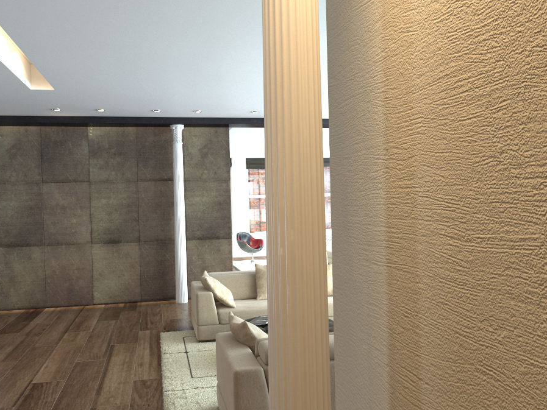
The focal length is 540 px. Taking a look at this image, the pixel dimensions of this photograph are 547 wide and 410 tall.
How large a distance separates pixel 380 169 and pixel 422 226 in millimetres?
299

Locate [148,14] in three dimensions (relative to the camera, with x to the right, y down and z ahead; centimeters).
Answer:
(-92, -141, 402)

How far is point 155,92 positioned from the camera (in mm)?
6732

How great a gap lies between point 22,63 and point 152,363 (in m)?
3.57

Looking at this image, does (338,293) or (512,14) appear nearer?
(512,14)

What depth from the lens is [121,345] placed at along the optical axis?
20.3 ft

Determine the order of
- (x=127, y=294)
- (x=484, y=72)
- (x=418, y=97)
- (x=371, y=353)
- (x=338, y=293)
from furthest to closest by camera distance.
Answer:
(x=127, y=294) > (x=338, y=293) > (x=371, y=353) > (x=418, y=97) > (x=484, y=72)

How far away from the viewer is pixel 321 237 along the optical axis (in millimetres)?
1481

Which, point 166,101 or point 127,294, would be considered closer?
point 166,101

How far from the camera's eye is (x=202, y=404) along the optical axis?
4209 mm

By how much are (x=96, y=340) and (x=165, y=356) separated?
4.24 feet

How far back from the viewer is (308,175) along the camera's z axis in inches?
57.3

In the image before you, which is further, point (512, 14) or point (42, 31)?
point (42, 31)

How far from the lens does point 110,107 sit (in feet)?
25.2

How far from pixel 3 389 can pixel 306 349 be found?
14.1 ft

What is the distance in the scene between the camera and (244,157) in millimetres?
16180

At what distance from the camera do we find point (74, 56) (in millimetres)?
5068

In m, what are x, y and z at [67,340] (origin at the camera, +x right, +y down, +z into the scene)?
(-2.46, 1.62, 6.44)

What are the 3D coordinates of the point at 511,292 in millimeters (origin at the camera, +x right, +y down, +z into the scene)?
(451, 165, 1020)

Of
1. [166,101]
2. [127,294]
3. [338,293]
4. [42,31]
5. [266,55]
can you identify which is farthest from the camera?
[127,294]

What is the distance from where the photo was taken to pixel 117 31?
440cm

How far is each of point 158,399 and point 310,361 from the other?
131 inches

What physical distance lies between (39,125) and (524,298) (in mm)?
8699
